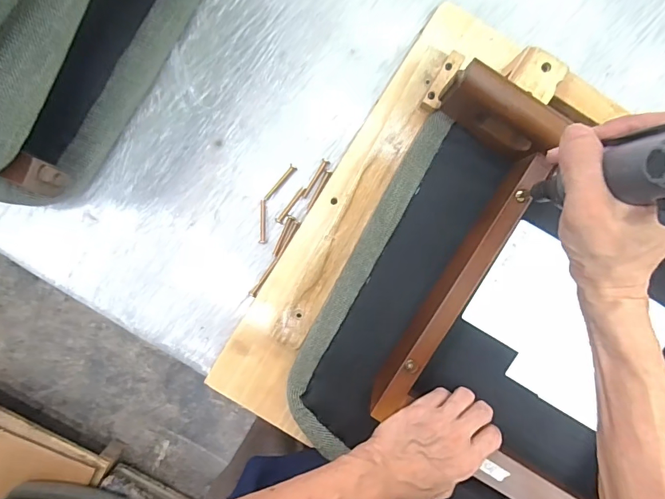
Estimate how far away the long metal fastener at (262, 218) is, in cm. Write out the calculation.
Edges: (263, 199), (262, 243)
Real size ≈ 5.3 cm
Apparent size = √((263 - 262)² + (243 - 199)²) = 44 px
Focal length ≈ 420 px
Distance from the camera = focal length · real size / apparent size = 420 · 5.3 / 44 = 50.6 cm
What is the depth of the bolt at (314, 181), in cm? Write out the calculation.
Edges: (327, 160), (304, 198)
Real size ≈ 5.2 cm
Apparent size = √((327 - 304)² + (198 - 160)²) = 44 px
Distance from the camera = focal length · real size / apparent size = 420 · 5.2 / 44 = 49.6 cm
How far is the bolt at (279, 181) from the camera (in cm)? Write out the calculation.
Edges: (294, 166), (263, 200)
Real size ≈ 5.4 cm
Apparent size = √((294 - 263)² + (200 - 166)²) = 46 px
Distance from the camera = focal length · real size / apparent size = 420 · 5.4 / 46 = 49.3 cm
